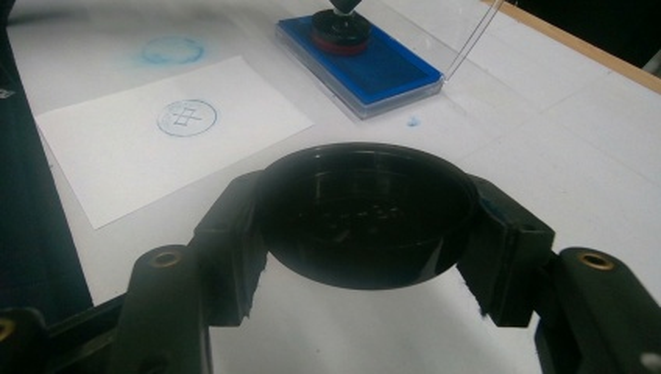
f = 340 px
Left or right: which direction should I push the stamp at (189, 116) to widen its gap from the photo's centre line?

Left.

To find the stamp in a copy of this photo rotated 180 degrees, should you look on the right or left?

Right.

Is a left pan the correct fix for the paper at (147, 137) being off-centre?

Yes.

